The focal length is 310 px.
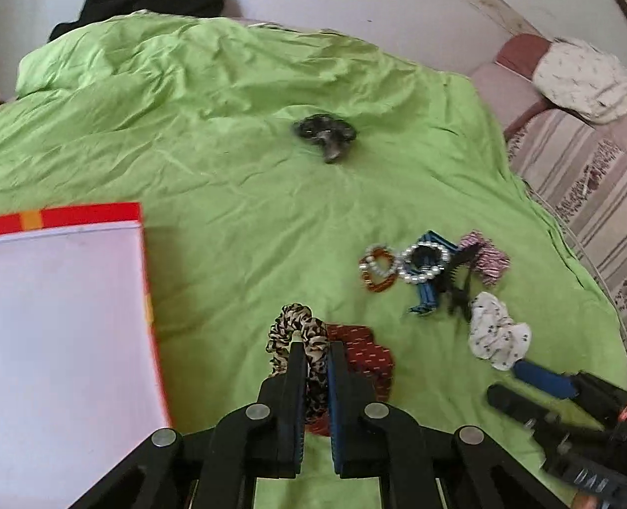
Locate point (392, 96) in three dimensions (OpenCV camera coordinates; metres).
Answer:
(0.162, -0.330, 0.558)

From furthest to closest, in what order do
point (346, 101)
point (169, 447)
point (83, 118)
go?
point (346, 101), point (83, 118), point (169, 447)

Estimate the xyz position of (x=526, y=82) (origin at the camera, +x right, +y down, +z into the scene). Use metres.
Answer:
(0.638, -0.534, 0.644)

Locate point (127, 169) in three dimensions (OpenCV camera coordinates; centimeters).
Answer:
(-23.5, -11.1, 32.5)

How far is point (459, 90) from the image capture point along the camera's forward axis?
1.894 ft

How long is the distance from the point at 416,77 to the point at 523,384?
639 mm

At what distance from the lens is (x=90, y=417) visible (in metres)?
0.14

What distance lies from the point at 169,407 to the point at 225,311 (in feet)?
0.30

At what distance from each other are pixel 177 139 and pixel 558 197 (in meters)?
0.80

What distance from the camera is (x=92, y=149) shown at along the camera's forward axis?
1.081 feet

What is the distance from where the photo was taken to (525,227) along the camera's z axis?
51.6 centimetres

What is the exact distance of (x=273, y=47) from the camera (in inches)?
18.31

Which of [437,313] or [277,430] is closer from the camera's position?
[277,430]

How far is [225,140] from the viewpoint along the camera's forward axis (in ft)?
1.37

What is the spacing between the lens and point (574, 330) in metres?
0.35

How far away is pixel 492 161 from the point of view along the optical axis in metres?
0.60

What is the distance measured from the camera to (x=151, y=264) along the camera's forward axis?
0.24 metres

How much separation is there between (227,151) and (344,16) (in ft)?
2.02

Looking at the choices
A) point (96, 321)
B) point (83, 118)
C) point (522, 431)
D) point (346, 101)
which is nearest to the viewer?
point (96, 321)

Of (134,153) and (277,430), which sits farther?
(134,153)

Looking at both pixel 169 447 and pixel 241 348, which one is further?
pixel 241 348

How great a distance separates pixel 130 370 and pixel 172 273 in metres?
0.10

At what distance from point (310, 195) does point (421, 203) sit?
19.7 centimetres
